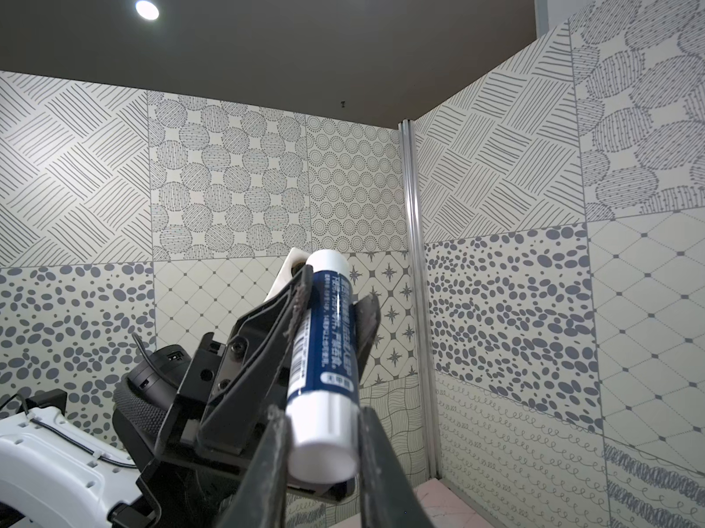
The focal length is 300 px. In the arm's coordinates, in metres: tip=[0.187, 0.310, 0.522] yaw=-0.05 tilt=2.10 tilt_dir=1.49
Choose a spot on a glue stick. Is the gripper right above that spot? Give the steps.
Glue stick: at (323, 404)
Spot straight below the gripper: (320, 426)
Offset right in the image ≈ 0.002 m
Offset up in the image ≈ -0.012 m (measured in the arm's xy plane; from this camera angle, the point appears above the landing spot)
Image right, in the arm's axes = (cos(yaw), sin(yaw)) = (cos(-0.05), sin(-0.05)) = (0.999, -0.050)
Image up, in the arm's axes = (-sin(yaw), cos(yaw)) = (0.050, 0.999)
Move = offset right · image right + offset up · image up = 0.002 · (0.999, -0.050) + (-0.012) · (0.050, 0.999) = (0.001, -0.012) m
Goal = tip + move = (0.187, 0.310) + (0.001, -0.012) = (0.188, 0.298) m
Length of the move = √(0.001² + (-0.012)²) = 0.012 m
Lined up (within 0.02 m)? 0.012 < 0.02, so yes
